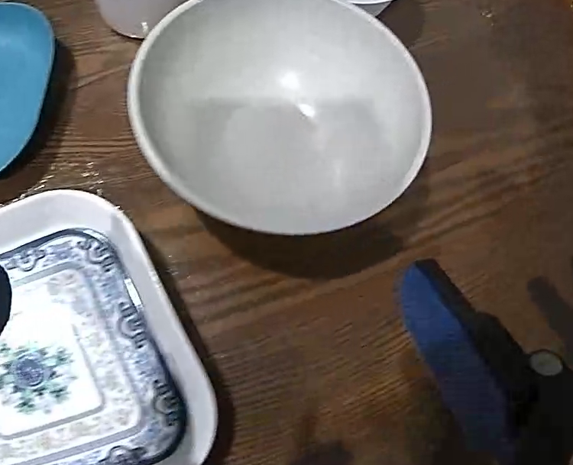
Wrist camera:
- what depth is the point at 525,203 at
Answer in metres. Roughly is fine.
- Approx. 0.28 metres.
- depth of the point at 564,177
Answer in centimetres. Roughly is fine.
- Approx. 29 centimetres.
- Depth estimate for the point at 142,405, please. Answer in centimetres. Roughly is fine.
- Approx. 19 centimetres.
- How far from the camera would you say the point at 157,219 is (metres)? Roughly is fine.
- Approx. 0.23 metres.
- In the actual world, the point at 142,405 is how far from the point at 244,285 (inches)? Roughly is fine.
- Approx. 3 inches.
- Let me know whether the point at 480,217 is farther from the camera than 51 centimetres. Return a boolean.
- False
